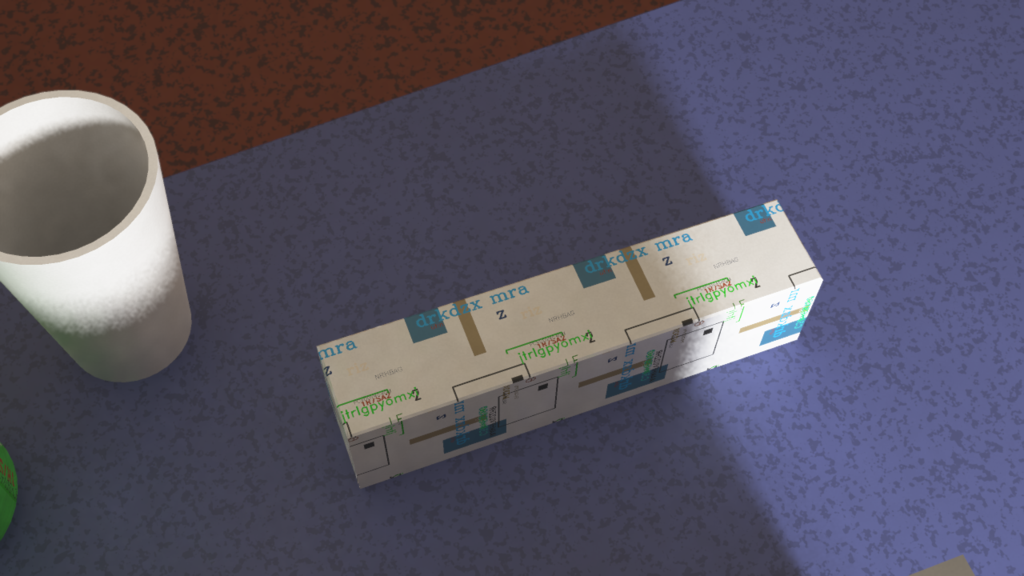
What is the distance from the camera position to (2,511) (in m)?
0.457

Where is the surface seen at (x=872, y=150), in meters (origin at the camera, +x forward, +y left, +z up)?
(0.559, -0.156, 0.060)

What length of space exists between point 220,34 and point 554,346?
3.529 feet

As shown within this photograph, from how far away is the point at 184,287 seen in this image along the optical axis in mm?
492

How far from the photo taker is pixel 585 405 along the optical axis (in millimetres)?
489

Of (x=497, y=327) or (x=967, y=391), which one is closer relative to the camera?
(x=497, y=327)

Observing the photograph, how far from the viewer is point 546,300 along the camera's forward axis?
46.5 cm

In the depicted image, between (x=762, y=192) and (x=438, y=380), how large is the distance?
0.180 meters

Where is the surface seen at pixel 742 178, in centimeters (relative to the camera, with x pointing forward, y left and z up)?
(55.1, -9.8, 4.7)

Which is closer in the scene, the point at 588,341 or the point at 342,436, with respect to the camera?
the point at 588,341

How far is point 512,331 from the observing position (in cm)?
45.8

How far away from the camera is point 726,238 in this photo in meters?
0.478

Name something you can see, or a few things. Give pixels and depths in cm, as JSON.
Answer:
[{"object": "box", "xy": [567, 341], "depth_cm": 45.6}]

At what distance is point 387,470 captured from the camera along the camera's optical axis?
0.473m

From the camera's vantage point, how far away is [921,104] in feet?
1.876

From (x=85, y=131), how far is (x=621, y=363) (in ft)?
0.675

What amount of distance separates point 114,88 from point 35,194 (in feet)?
3.219

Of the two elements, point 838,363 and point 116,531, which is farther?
point 838,363
